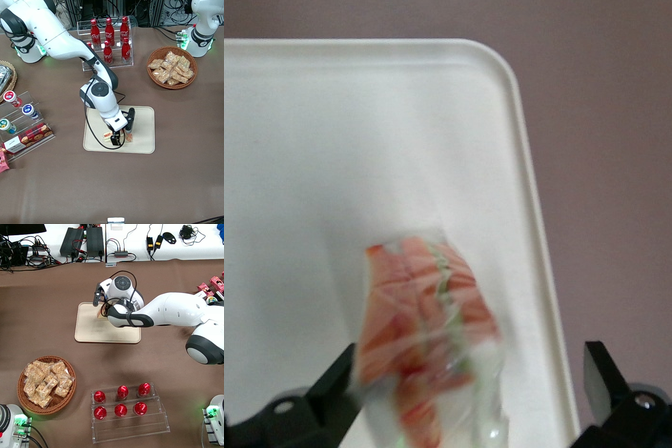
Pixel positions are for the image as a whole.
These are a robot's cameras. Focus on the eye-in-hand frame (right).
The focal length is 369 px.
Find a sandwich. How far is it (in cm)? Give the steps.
Location: (428, 339)
Opposite edges: (359, 339), (501, 339)
Span in the image = 501 - 359 = 142 px
Actual span ≈ 5.5 cm
Depth = focal length * actual span / span in the image = 369 * 5.5 / 142 = 14.3 cm
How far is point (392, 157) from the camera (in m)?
0.22
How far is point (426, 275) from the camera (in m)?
0.17
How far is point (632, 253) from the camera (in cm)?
26.0
